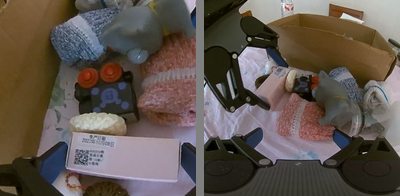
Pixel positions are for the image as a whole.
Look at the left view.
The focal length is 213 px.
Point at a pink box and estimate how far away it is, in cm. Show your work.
Location: (124, 157)
Opposite edges: (122, 179), (125, 136)
Span in the image = sqrt((125 - 122)^2 + (179 - 136)^2) = 43 px
True span ≈ 3.0 cm
Distance from the camera = focal length * true span / span in the image = 213 * 3.0 / 43 = 14.9 cm
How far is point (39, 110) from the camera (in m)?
0.191
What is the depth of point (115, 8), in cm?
21.6
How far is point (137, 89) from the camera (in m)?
0.198
